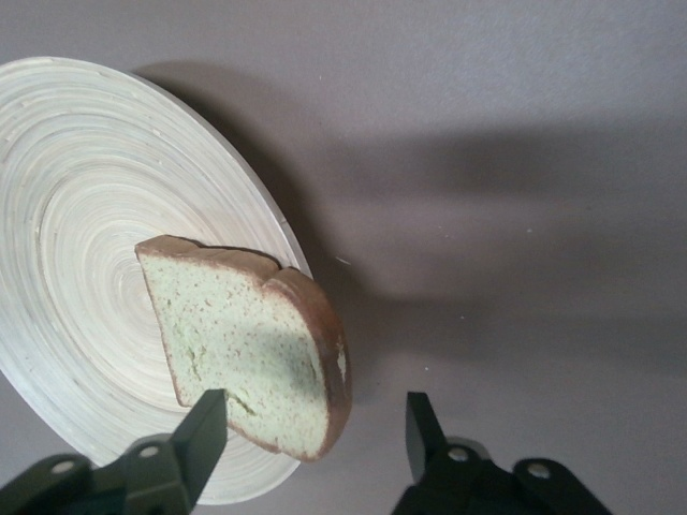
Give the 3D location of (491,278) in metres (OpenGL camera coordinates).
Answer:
(0.074, -0.010, -0.211)

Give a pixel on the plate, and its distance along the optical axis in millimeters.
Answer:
(76,192), 271 millimeters

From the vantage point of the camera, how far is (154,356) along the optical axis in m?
0.30

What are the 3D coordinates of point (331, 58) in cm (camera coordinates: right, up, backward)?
(-0.7, 9.9, -20.4)

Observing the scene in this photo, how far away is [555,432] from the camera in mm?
226

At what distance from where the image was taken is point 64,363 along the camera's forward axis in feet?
1.08

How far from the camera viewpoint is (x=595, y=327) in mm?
201

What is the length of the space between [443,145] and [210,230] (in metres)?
0.14

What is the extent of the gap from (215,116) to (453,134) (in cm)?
13.5

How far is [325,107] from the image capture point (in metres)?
0.21

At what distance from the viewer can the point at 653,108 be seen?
16.5 cm

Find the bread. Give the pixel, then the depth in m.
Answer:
(251, 342), 0.208 m

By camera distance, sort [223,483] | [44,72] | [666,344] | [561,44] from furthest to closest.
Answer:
[223,483] > [44,72] > [666,344] > [561,44]

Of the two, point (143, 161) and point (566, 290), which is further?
point (143, 161)

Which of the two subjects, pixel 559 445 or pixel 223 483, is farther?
pixel 223 483

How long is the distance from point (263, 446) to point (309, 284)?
10.5 cm

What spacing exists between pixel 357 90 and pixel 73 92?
0.15 metres

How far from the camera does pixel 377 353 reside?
250mm

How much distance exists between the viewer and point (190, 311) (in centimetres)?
23.3
